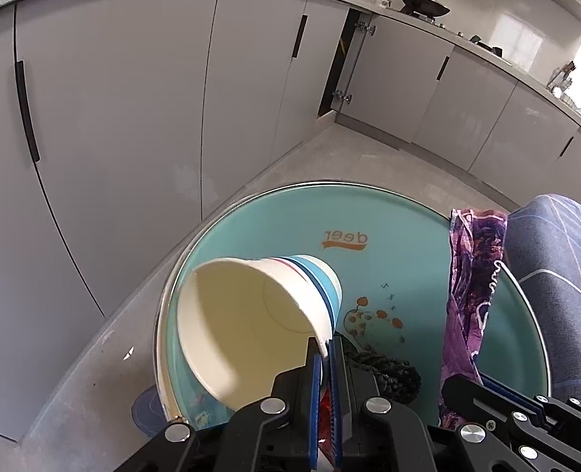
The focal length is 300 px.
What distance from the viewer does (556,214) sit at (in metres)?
0.25

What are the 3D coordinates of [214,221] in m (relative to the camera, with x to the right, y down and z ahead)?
(-0.041, -0.008, 0.162)

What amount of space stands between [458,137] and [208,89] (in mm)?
1425

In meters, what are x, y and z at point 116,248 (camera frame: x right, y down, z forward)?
(-0.373, 0.016, 0.577)

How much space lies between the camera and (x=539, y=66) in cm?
129.9

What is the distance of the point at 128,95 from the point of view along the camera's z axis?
16.64 inches

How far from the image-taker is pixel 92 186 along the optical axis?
0.45 meters

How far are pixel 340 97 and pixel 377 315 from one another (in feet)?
5.46

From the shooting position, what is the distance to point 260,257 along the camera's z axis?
210 mm

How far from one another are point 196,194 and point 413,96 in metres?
1.31

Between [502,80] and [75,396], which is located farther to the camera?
[502,80]

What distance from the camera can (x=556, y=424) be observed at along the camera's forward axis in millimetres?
76

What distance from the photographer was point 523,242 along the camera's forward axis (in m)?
0.21

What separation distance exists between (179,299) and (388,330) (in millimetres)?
225

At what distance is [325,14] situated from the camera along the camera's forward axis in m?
0.85

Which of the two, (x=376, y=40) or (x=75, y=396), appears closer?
(x=75, y=396)

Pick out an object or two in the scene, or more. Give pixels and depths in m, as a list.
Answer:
- white paper cup [253,323]: 0.143 m
- round teal table [396,244]: 0.236 m

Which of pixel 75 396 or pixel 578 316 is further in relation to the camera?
pixel 75 396
